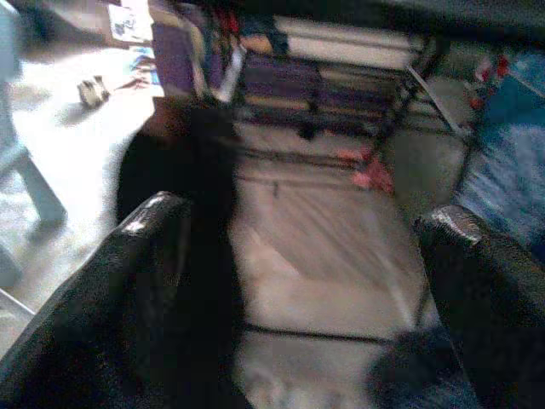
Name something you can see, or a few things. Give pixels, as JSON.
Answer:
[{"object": "black garment", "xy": [209, 187]}]

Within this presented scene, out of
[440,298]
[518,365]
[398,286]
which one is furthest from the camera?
[398,286]

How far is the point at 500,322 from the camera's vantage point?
6.6 centimetres

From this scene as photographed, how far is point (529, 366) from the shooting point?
0.061 metres

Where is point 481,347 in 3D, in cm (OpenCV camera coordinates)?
(4.3, 3.0, 7.2)

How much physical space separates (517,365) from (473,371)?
0.014 metres

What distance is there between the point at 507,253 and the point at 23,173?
112.6 cm

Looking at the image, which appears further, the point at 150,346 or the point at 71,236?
the point at 71,236

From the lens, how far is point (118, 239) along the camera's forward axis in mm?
71

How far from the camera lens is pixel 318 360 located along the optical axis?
2.767 feet

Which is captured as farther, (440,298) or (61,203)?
(61,203)

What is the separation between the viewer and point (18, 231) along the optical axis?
3.457ft

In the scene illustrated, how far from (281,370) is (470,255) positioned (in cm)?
84.7

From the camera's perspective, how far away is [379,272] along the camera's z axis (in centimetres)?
101.3

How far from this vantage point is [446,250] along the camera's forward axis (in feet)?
0.281

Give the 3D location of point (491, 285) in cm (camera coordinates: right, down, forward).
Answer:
(4.3, 1.7, 6.8)

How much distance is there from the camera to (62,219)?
1.089 m

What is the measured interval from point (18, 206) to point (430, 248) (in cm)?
135.2
